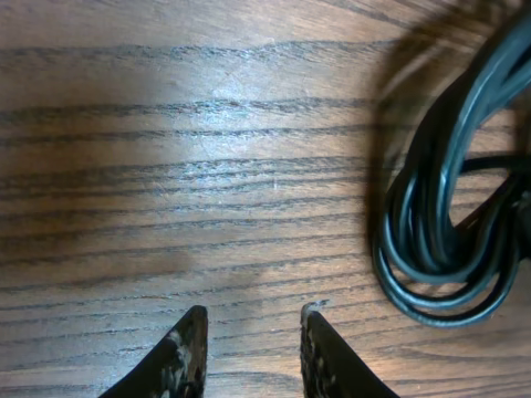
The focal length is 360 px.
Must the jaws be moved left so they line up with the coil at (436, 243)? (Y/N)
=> N.
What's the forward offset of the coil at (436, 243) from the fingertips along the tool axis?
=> Close to 34 mm.
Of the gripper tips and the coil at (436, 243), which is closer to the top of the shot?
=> The coil at (436, 243) is nearer the top of the shot than the gripper tips.
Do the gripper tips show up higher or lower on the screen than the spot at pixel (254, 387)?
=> The gripper tips are higher in the image.
